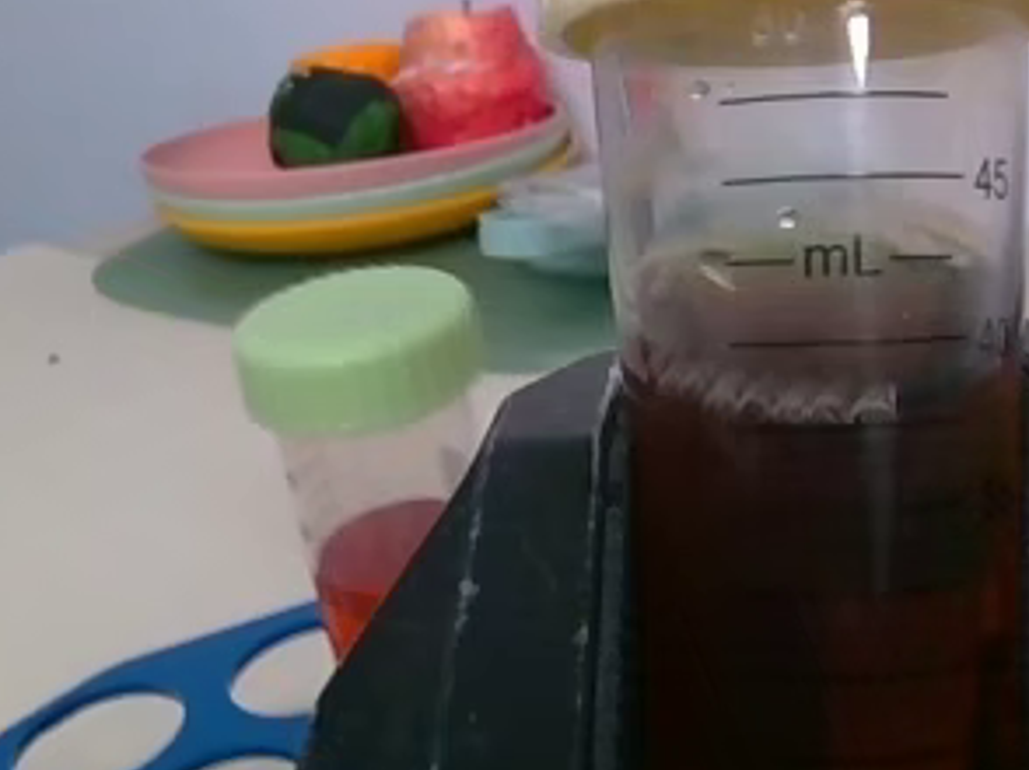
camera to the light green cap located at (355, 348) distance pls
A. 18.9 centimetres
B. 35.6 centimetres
A.

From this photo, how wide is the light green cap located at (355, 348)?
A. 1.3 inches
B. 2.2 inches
A.

